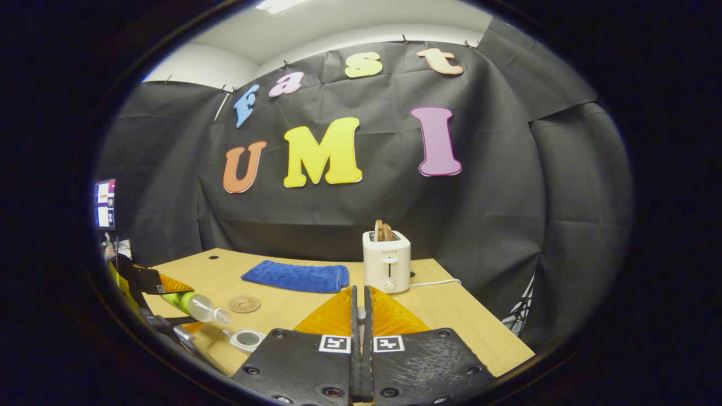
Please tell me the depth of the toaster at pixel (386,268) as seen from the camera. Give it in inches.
about 16.5 inches
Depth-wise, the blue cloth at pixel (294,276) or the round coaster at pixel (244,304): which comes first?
the round coaster
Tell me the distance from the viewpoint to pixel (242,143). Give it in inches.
about 31.3 inches
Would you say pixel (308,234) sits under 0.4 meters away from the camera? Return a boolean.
false
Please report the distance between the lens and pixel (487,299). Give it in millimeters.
about 499 millimeters
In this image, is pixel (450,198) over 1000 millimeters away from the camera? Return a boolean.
false
